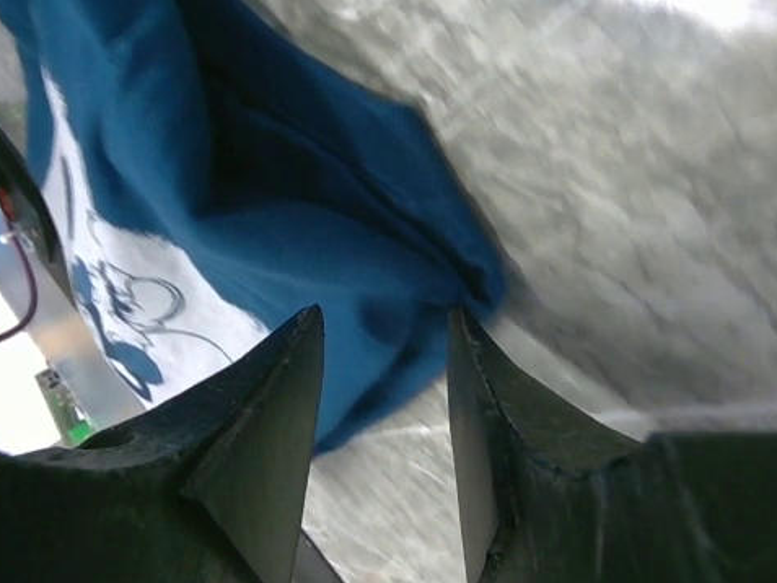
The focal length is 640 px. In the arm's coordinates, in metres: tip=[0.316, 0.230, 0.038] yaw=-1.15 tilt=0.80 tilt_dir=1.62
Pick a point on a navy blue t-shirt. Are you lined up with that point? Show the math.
Navy blue t-shirt: pixel (232, 189)
Spot straight below the gripper: (405, 308)
Error right in the image ≈ -0.056 m
Error up in the image ≈ 0.014 m
Image right, in the arm's axes = (cos(yaw), sin(yaw)) = (cos(-1.15), sin(-1.15)) = (0.408, -0.913)
Image up, in the arm's axes = (-sin(yaw), cos(yaw)) = (0.913, 0.408)
Move = error right × image right + error up × image up = -0.056 × (0.408, -0.913) + 0.014 × (0.913, 0.408) = (-0.010, 0.057) m
Target = tip + move = (0.316, 0.230) + (-0.010, 0.057) = (0.306, 0.287) m
Length of the move = √((-0.010)² + 0.057²) = 0.058 m
Lined up (within 0.02 m)? 0.058 ≥ 0.02, so no
